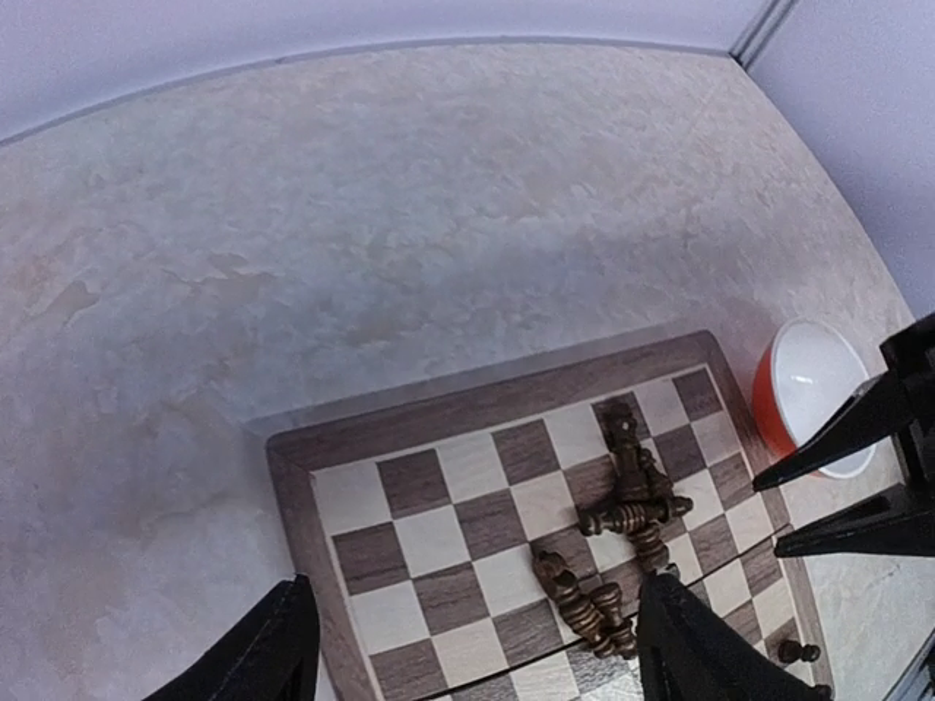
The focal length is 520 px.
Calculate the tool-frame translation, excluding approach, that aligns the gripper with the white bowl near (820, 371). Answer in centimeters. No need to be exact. It's 26 cm to the right and 7 cm down.
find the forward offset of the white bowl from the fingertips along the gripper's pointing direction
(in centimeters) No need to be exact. That'd be 22 cm.
